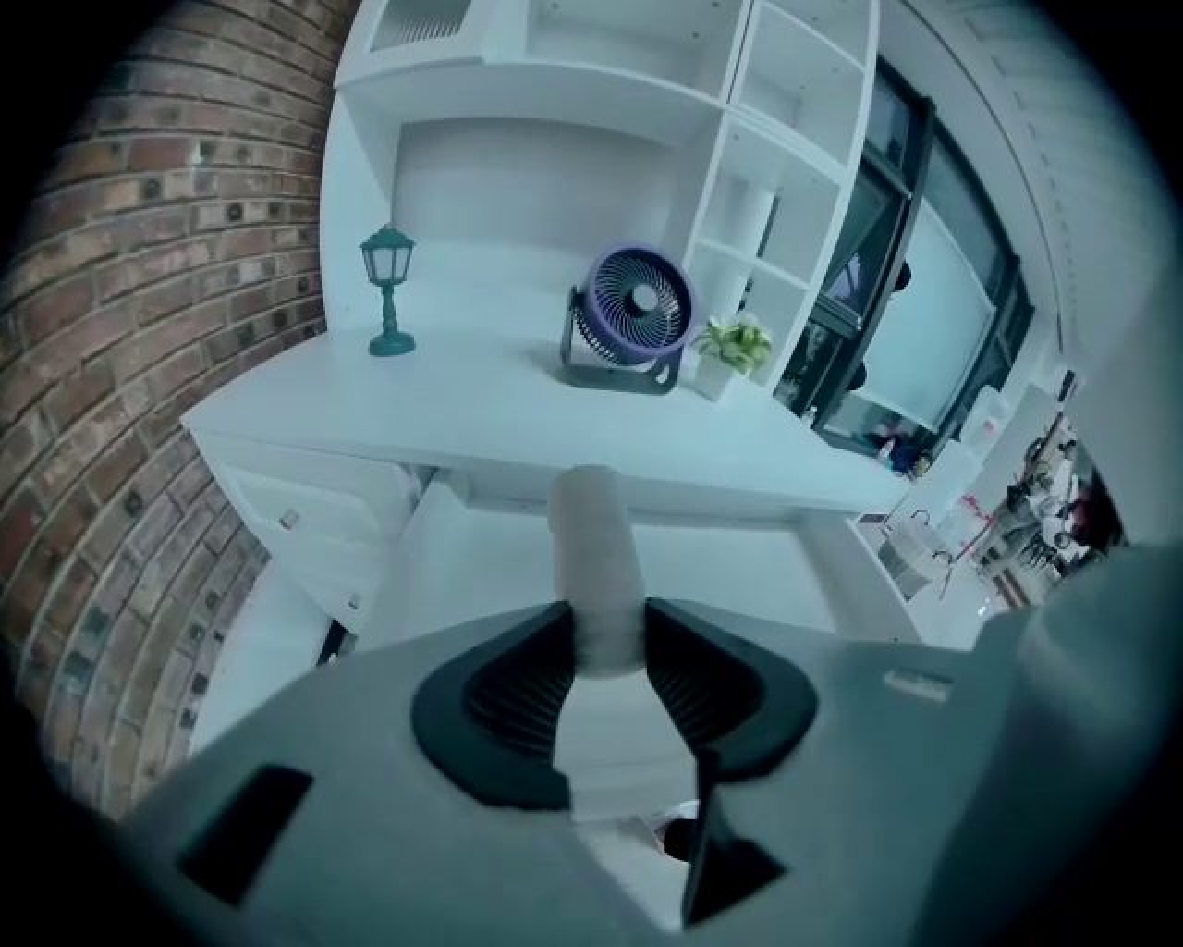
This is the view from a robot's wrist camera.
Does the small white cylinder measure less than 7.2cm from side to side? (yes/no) Yes.
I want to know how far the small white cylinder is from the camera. Roughly 10.3cm.
